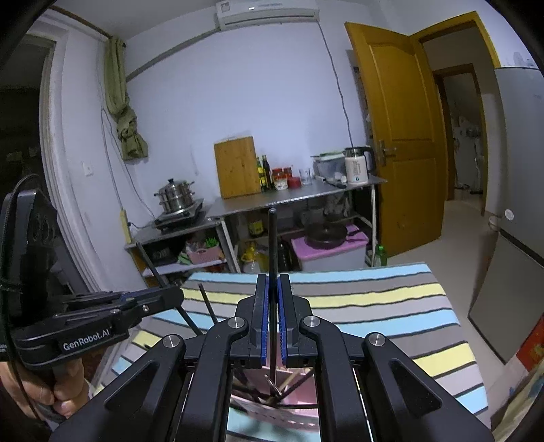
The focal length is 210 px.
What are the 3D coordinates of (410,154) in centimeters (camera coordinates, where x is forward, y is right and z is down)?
(127.2, 107.0, -56.7)

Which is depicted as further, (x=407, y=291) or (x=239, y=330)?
(x=407, y=291)

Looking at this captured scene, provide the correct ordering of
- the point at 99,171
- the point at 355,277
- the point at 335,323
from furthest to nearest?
the point at 99,171 → the point at 355,277 → the point at 335,323

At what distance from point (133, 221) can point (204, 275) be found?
3.549 ft

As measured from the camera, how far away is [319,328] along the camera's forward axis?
74 millimetres

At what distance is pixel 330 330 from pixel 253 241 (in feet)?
5.333

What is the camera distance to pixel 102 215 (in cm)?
101.5

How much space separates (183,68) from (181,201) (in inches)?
44.50

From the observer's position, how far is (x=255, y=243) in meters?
1.699

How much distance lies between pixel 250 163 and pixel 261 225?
1.542 ft

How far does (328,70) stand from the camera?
1.313 meters

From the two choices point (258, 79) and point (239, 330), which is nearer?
point (239, 330)

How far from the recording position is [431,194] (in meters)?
1.423

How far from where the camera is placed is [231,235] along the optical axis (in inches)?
55.49

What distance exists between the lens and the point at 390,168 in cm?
129.9

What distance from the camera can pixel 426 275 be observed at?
1.399 feet

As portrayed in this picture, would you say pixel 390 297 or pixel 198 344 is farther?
pixel 390 297

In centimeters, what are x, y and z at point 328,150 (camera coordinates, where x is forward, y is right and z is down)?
(156.7, 47.1, -62.5)

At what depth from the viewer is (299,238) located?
5.254ft

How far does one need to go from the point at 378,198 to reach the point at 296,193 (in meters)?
0.638

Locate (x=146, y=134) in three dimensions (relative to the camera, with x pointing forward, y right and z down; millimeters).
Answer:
(1380, -1030, -774)

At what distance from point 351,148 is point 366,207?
0.508 m

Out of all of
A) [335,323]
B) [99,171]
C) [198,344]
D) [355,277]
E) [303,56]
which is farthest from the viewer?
[303,56]
